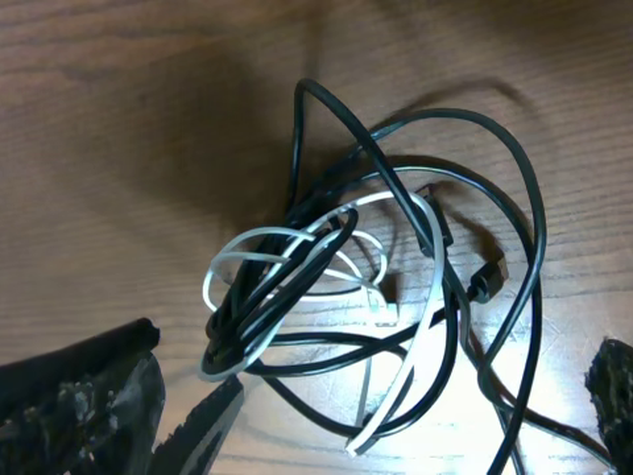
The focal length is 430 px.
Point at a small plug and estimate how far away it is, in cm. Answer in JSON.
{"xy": [491, 276], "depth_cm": 21.9}
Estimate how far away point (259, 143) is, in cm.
23.3
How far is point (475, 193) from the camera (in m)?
0.21
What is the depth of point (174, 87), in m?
0.24
